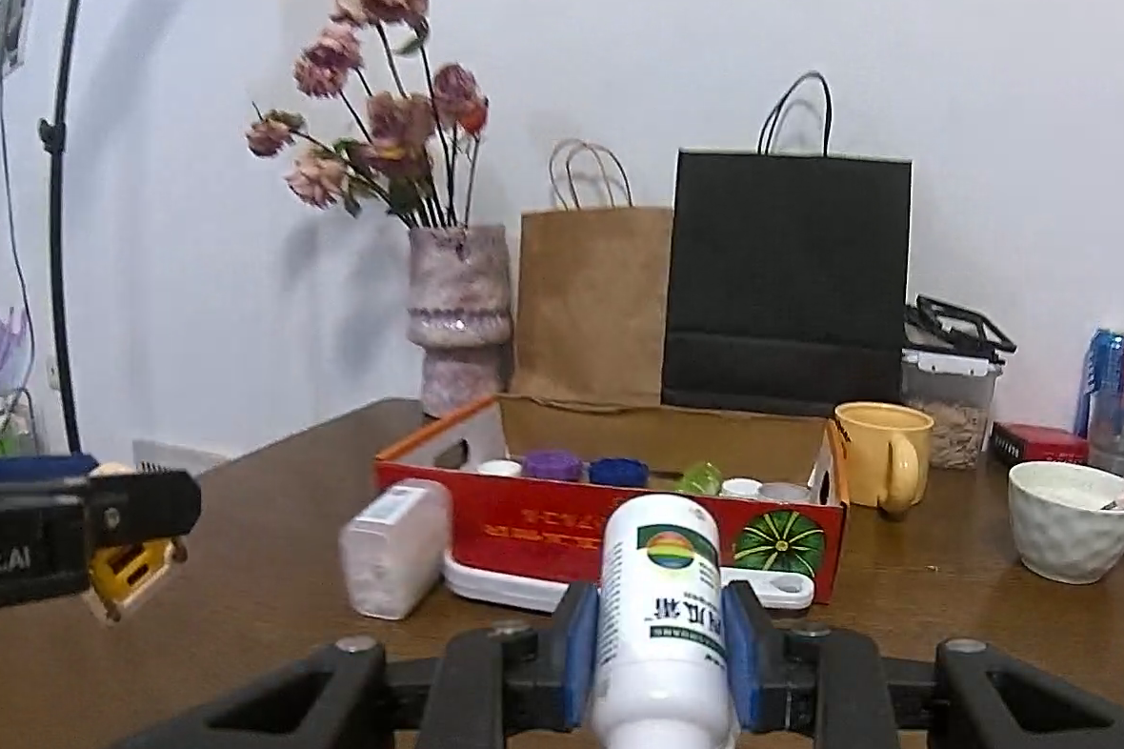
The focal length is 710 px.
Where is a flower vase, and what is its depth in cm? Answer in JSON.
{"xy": [459, 269], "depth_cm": 81.4}
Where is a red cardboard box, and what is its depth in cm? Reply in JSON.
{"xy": [528, 527], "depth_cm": 47.3}
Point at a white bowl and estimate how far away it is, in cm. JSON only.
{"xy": [1068, 540], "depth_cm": 45.1}
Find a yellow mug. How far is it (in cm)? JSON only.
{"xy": [888, 436], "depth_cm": 60.1}
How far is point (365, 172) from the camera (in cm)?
81.9
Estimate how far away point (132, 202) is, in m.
1.09
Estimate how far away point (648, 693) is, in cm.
11.4
